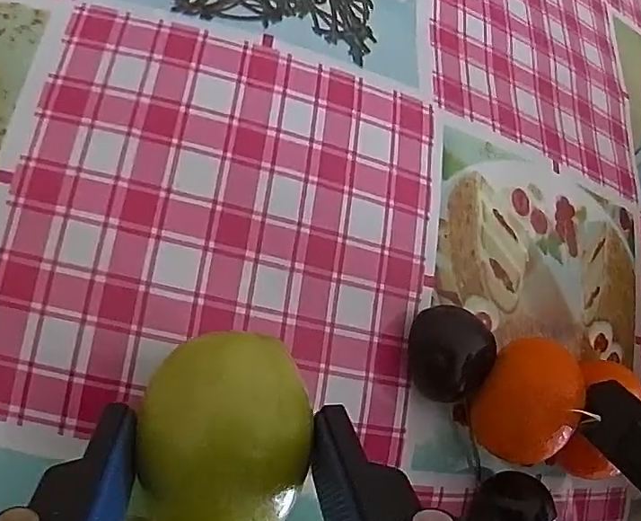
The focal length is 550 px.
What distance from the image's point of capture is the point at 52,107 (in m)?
0.132

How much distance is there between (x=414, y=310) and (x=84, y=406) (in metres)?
0.097

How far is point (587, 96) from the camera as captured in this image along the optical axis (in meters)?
0.228

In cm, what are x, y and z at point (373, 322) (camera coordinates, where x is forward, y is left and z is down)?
(15.7, -1.5, 1.8)

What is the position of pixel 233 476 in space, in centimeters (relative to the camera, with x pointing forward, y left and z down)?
(9.8, 1.5, 4.1)

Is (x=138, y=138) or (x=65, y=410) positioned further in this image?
(x=138, y=138)

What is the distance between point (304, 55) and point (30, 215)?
0.317ft

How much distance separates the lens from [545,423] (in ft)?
0.459

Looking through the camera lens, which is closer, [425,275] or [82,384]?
[82,384]

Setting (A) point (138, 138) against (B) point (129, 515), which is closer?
(B) point (129, 515)

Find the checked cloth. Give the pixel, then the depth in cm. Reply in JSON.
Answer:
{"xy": [210, 179], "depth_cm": 14.6}

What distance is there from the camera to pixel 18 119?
0.128 meters

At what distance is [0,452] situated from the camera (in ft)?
0.358

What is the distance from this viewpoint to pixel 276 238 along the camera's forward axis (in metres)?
0.150

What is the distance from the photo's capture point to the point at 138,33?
147mm

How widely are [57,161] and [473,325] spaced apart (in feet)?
0.400

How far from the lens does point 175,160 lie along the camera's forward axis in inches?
5.63

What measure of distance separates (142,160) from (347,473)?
96mm
